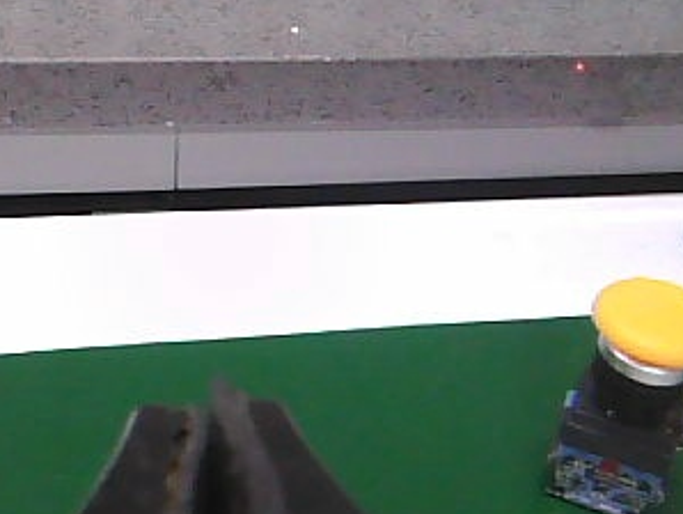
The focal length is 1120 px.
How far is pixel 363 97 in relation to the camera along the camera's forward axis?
0.592m

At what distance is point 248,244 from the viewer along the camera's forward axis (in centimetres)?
59.8

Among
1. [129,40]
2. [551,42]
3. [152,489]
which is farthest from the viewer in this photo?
[551,42]

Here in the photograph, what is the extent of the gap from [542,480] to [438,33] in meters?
0.290

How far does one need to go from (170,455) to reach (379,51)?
494 millimetres

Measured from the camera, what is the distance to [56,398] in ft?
1.292

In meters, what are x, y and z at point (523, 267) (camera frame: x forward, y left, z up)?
(0.609, -0.095, -0.005)

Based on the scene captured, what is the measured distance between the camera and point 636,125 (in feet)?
2.129

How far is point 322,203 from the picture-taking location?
639mm

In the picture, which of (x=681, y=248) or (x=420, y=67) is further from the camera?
(x=681, y=248)

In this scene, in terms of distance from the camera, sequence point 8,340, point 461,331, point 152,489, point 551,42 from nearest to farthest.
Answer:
point 152,489 < point 461,331 < point 8,340 < point 551,42

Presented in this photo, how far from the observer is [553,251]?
62.4 centimetres

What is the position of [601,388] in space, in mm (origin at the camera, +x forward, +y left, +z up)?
(361, -79, -40)

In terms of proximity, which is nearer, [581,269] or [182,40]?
[182,40]

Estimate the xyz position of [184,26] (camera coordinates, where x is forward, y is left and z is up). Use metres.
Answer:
(0.584, 0.082, 0.122)

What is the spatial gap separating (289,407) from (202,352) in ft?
0.135

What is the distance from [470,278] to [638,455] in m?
0.238

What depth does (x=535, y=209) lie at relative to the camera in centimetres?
65.5

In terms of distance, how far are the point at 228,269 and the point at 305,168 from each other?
0.273 feet

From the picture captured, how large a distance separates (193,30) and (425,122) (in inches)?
5.26

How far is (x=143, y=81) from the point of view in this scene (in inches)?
21.96

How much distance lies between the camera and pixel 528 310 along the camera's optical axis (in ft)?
1.907

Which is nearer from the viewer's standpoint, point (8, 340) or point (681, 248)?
point (8, 340)
